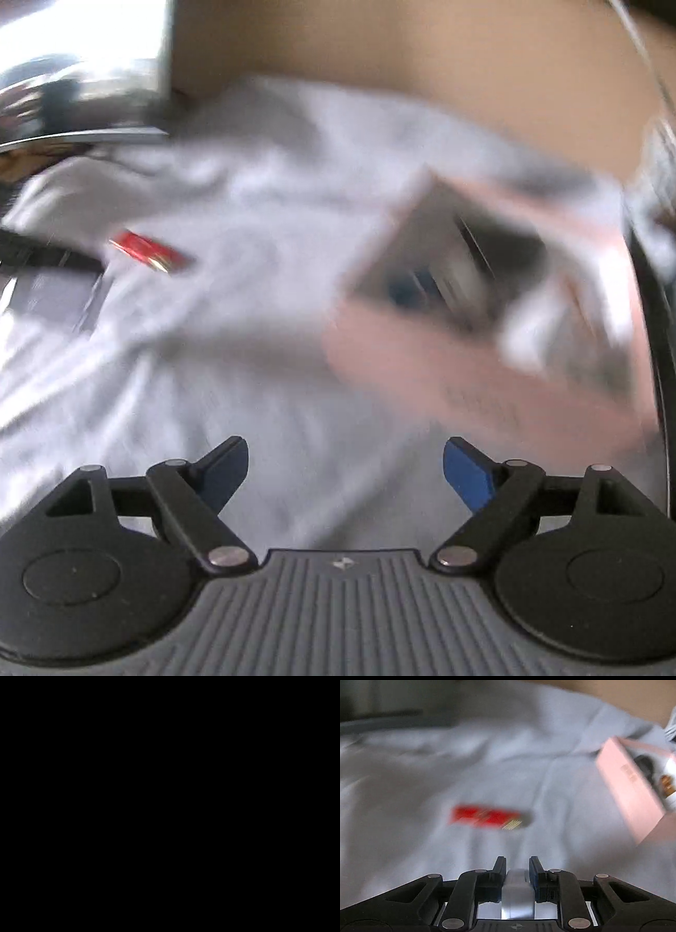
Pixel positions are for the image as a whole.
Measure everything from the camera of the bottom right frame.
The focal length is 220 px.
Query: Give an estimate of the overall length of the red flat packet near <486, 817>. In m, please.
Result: Roughly 0.092 metres.
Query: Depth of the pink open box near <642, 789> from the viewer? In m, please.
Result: Roughly 0.274 metres.
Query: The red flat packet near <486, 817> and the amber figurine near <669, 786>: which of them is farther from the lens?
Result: The amber figurine.
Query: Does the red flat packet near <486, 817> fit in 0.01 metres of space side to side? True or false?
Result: False.
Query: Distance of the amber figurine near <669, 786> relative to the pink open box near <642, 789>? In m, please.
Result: Roughly 0.161 metres.
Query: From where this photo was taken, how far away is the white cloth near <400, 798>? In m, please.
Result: Roughly 0.244 metres.
